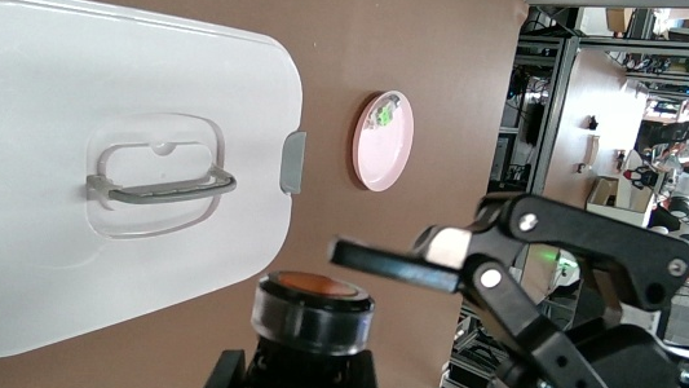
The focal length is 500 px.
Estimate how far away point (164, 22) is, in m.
0.36
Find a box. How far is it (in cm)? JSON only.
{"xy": [38, 58], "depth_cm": 30.2}
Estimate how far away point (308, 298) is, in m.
0.13
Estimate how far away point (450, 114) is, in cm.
112.9
